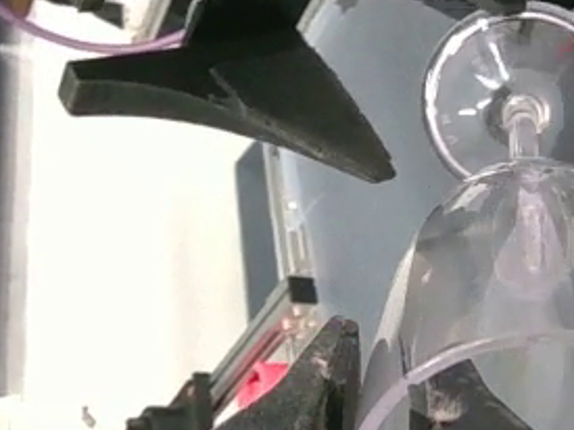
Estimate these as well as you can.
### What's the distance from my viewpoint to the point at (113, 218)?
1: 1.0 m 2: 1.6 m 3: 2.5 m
3: 2.5 m

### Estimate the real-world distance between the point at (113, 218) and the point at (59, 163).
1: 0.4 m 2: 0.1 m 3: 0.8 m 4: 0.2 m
4: 0.2 m

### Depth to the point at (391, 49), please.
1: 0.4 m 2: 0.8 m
2: 0.8 m

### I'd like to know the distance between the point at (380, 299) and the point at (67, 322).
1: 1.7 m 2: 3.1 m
1: 1.7 m

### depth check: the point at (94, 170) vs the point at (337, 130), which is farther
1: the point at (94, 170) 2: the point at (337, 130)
1: the point at (94, 170)

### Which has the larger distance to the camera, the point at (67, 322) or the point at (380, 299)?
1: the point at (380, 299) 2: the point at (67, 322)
2: the point at (67, 322)

